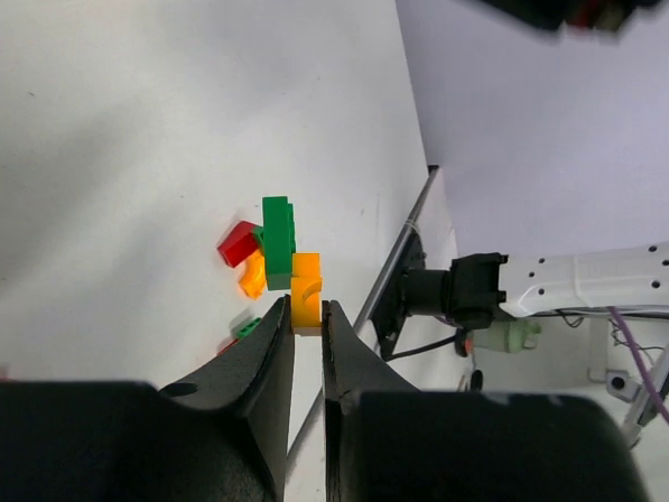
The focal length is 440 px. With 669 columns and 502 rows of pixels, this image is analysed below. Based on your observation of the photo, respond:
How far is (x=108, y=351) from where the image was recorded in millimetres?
229

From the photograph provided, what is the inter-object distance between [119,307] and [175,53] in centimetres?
15.9

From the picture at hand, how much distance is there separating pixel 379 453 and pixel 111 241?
0.773 ft

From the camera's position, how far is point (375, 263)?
0.552m

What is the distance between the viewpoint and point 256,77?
0.342 m

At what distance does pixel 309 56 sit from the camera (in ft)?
1.353

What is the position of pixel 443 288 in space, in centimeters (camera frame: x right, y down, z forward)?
(13.8, 4.8, 56.2)

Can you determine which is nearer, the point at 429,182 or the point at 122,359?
the point at 122,359

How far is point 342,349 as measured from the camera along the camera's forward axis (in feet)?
0.320

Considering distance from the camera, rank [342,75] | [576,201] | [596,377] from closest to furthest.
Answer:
[342,75]
[576,201]
[596,377]

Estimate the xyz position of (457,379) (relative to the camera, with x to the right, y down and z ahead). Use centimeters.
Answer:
(26.4, 27.4, 93.8)

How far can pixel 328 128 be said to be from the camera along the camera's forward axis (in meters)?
0.445

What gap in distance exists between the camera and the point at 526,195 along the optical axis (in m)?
0.762

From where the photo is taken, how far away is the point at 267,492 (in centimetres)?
8.8

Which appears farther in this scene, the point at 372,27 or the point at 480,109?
the point at 480,109

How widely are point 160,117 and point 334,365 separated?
227 millimetres

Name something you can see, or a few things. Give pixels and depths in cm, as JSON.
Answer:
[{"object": "green lego", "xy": [278, 241], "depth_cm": 15.6}, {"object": "orange-yellow lego", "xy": [304, 289], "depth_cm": 14.2}]

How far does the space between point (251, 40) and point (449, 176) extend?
53.3cm
